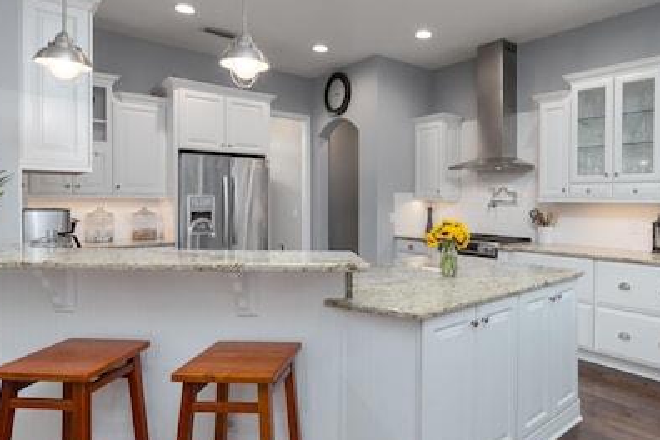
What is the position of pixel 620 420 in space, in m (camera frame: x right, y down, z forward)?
(1.73, 1.19, 2.53)

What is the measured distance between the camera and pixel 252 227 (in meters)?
4.99

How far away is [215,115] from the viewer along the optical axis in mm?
4842

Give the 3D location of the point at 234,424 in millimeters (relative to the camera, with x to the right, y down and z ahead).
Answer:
(-381, 854, 2050)

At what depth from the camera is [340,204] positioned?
6.00 m

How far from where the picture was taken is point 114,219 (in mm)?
4983

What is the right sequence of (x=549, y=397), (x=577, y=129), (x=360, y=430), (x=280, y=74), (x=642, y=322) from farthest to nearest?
(x=280, y=74), (x=577, y=129), (x=642, y=322), (x=549, y=397), (x=360, y=430)

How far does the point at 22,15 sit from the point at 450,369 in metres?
2.84

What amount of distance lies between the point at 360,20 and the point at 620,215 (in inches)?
114

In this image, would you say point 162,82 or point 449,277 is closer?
point 449,277

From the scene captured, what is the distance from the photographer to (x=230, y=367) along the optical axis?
168 cm

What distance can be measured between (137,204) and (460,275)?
3728mm

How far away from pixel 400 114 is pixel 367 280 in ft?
10.9

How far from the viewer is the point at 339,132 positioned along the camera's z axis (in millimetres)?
6267

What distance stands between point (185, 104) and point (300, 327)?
3.36 metres

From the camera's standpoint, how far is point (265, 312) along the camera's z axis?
2018 millimetres

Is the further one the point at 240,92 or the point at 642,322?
the point at 240,92

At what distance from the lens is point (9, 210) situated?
8.49 feet

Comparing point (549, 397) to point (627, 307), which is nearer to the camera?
point (549, 397)

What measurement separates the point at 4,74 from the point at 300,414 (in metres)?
2.20

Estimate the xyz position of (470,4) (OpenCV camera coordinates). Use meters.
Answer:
(1.17, -1.78, 3.61)

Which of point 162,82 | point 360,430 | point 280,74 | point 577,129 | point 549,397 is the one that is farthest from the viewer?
point 280,74

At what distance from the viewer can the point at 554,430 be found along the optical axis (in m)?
2.39
